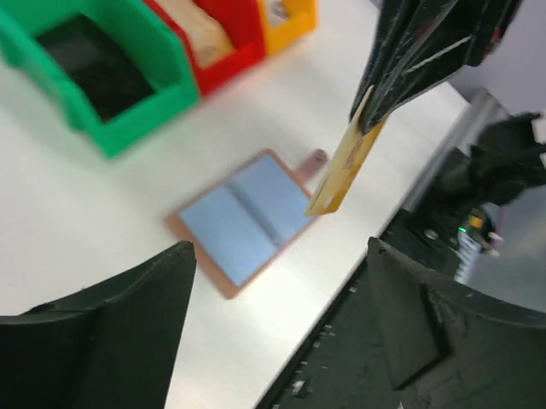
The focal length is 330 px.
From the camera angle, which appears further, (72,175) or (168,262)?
(72,175)

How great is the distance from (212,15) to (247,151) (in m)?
0.189

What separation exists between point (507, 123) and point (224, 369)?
414 mm

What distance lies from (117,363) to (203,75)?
33.4cm

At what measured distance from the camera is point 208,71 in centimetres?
36.3

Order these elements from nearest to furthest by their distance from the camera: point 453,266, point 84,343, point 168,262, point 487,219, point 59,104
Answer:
1. point 84,343
2. point 168,262
3. point 59,104
4. point 453,266
5. point 487,219

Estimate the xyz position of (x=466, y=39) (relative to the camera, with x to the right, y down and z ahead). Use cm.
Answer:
(10.6, -9.3, 18.5)

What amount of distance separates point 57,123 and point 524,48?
73.3 centimetres

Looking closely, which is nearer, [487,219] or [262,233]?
[262,233]

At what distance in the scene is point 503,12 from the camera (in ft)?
0.563

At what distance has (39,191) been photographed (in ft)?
0.981

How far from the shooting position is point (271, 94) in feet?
1.463

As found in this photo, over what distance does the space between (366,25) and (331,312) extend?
49.8 cm

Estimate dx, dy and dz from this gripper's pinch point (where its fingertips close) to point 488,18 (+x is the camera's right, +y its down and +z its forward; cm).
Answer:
(11.1, -11.8, 2.5)

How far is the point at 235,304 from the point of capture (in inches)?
13.01

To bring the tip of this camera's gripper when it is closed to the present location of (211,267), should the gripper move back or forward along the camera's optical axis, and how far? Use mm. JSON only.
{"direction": "forward", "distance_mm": 180}

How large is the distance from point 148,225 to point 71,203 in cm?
7.1

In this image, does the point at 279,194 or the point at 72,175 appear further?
the point at 279,194

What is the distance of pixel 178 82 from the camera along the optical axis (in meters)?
0.347

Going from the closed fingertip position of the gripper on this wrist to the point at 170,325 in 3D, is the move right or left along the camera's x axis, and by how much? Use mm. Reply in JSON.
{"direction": "left", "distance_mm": 39}

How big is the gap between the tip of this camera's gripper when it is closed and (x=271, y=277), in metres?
0.214

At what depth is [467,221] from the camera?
49.9cm

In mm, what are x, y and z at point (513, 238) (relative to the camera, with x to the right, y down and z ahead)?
(382, 54, 533)

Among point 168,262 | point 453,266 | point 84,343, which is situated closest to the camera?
point 84,343

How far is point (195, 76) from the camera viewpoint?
13.87 inches

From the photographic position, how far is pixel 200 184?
361 millimetres

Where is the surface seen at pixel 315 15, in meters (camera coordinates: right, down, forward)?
(0.055, -0.276, 0.482)
